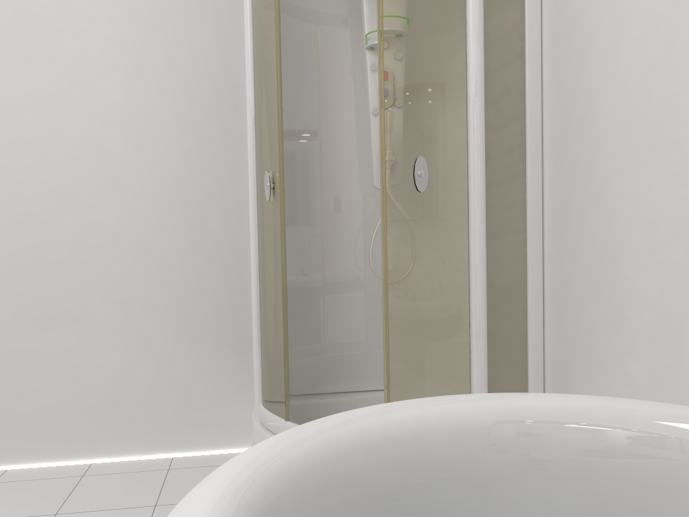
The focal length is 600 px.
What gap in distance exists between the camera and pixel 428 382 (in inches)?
71.4

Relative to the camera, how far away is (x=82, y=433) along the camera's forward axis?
2526mm

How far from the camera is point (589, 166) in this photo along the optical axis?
5.29ft

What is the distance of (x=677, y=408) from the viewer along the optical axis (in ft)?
3.18

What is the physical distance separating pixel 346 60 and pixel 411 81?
0.92 m

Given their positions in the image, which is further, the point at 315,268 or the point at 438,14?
the point at 315,268

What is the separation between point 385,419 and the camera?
97cm

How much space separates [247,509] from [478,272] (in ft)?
4.09

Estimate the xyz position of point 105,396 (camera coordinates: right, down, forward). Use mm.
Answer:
(-1016, 587, 2534)

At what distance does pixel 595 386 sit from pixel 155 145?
1923 mm

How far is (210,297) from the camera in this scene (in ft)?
8.48

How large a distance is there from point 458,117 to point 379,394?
1343 mm

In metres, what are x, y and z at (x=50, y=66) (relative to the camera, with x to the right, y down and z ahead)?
(-1.21, -0.79, 2.45)

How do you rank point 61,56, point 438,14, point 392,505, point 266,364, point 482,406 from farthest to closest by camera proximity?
point 61,56
point 266,364
point 438,14
point 482,406
point 392,505

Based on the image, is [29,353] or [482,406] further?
[29,353]

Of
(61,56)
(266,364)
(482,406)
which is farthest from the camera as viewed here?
(61,56)

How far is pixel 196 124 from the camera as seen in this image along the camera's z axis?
8.36 ft

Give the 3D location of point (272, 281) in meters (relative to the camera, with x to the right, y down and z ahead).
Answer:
(-0.26, 0.08, 2.11)

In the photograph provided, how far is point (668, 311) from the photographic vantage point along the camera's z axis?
132cm

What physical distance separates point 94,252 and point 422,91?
1.55 meters

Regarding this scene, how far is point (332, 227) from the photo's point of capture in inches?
104

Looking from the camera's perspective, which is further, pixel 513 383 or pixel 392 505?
pixel 513 383

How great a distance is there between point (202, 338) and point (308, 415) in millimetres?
567
